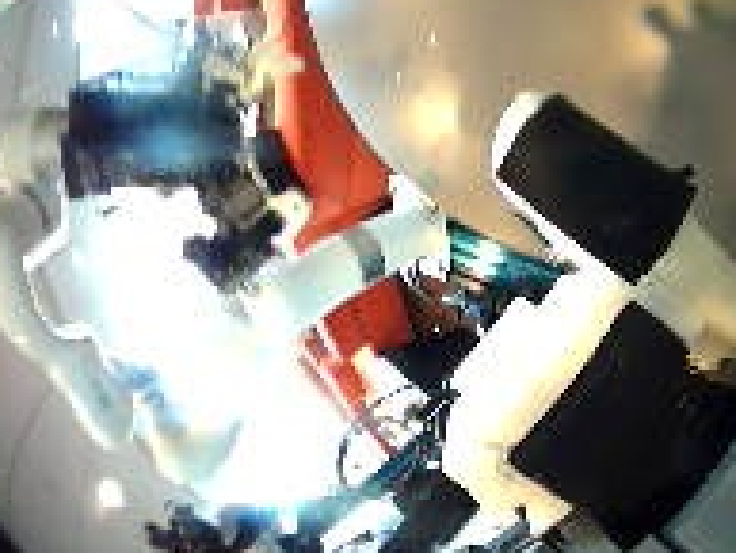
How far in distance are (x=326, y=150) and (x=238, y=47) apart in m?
0.893

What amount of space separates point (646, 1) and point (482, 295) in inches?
18.06

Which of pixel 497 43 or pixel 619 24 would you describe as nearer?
pixel 619 24

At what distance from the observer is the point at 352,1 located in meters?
0.292

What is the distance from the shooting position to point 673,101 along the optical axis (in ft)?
0.323

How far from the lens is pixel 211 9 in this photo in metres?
2.027

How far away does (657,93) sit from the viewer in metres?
0.105

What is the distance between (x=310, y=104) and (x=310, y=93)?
1.55 inches

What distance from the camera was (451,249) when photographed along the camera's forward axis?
0.482 metres

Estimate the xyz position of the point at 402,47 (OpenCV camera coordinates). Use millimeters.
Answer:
(30, -268, 272)

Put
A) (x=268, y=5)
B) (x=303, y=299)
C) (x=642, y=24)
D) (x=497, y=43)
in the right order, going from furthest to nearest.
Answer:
(x=268, y=5), (x=303, y=299), (x=497, y=43), (x=642, y=24)

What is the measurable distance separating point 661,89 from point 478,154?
0.186 metres

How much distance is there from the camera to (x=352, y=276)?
0.425 metres

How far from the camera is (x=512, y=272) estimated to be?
402 millimetres

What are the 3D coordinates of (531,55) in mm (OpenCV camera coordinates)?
(131, -181, 166)

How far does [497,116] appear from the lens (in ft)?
0.742

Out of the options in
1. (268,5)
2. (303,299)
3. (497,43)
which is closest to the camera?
(497,43)

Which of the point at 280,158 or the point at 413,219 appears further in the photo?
the point at 280,158

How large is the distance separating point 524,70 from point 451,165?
0.139 metres

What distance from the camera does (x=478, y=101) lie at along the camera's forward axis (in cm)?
23.3

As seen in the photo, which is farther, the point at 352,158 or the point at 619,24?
the point at 352,158

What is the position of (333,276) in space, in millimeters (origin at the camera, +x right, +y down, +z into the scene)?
(-49, 1, 413)

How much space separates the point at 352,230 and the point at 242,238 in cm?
22.7
